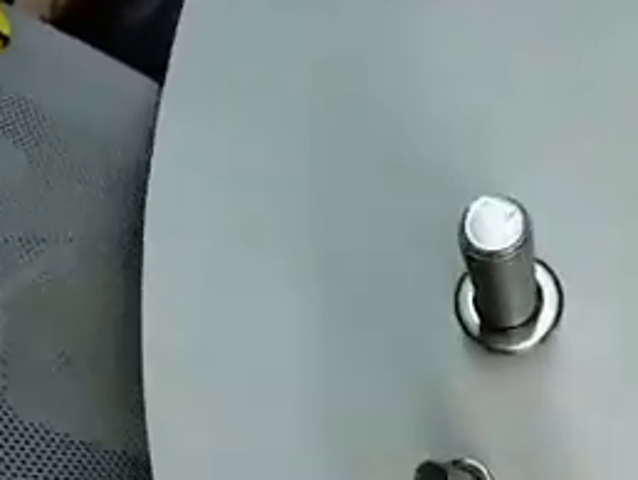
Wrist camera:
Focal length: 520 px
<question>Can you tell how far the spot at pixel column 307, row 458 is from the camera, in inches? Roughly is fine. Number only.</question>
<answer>7</answer>
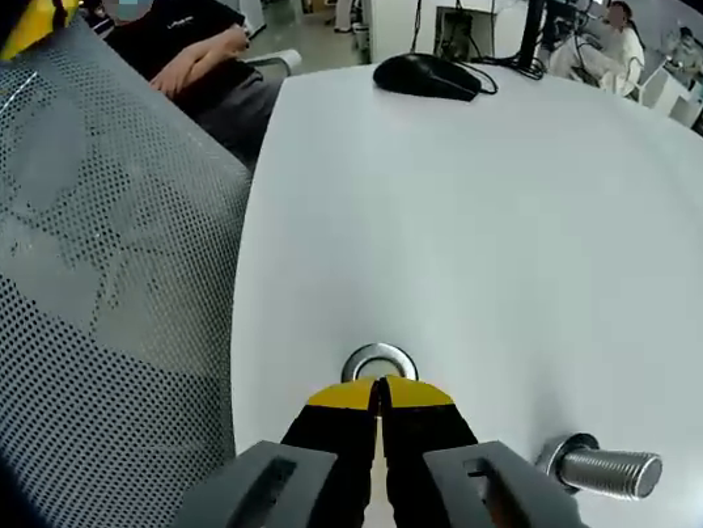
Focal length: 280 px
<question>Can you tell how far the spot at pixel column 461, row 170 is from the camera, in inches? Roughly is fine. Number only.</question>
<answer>7</answer>
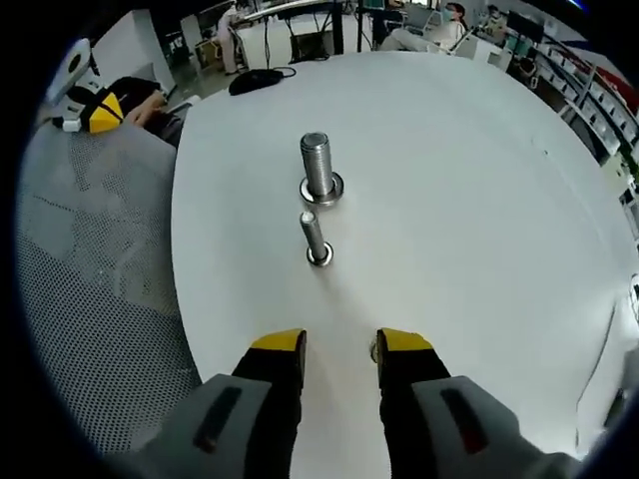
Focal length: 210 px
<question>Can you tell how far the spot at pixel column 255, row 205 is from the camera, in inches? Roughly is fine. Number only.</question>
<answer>8</answer>
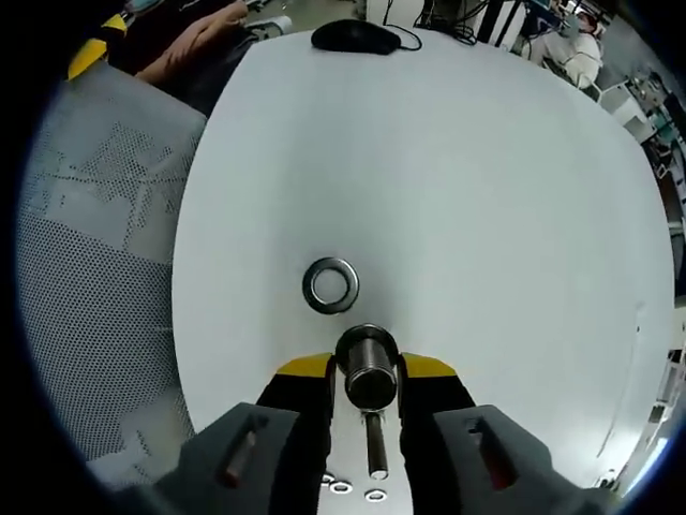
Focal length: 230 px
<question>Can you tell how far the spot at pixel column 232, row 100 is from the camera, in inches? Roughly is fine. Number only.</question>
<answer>7</answer>
